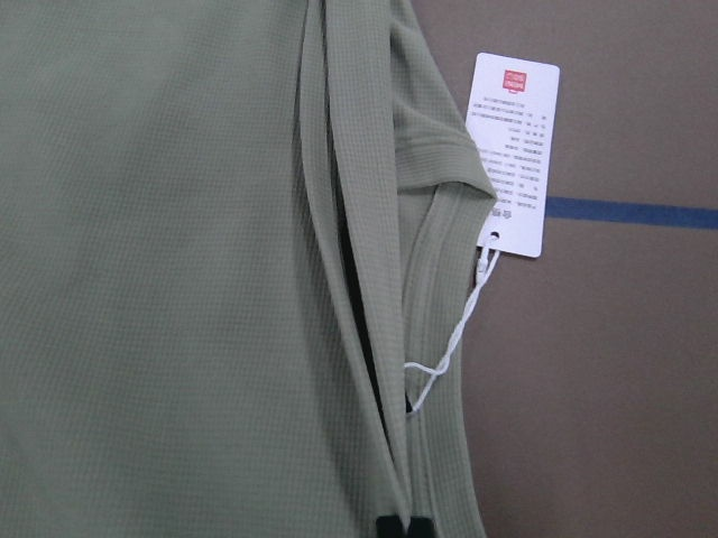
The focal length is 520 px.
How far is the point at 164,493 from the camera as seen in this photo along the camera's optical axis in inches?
7.00

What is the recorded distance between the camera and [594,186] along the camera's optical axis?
0.767 feet

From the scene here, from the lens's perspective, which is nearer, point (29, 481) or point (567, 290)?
point (29, 481)

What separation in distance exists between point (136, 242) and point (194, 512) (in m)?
0.10

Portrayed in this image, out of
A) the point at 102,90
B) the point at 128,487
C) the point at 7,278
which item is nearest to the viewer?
the point at 128,487

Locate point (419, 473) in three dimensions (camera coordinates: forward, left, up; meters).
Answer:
(0.186, -0.021, -0.074)

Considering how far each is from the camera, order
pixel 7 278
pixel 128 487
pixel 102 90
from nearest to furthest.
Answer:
pixel 128 487, pixel 7 278, pixel 102 90

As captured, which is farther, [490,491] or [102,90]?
[102,90]

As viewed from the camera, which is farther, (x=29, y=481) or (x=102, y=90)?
(x=102, y=90)

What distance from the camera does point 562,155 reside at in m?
0.24

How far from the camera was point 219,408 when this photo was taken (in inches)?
7.41

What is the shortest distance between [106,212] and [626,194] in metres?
0.23

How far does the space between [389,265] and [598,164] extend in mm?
117

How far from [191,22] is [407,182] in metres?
0.13

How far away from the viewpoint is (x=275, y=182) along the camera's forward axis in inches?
8.68

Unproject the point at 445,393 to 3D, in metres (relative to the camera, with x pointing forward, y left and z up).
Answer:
(0.197, -0.032, -0.048)

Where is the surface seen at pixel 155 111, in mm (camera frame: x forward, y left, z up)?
(229, 91, 69)

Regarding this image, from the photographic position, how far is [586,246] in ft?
0.74

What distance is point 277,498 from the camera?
7.05 inches

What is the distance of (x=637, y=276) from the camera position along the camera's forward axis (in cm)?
22.1

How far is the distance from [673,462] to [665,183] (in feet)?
0.40

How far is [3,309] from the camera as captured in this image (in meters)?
0.19

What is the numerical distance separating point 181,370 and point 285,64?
0.477ft
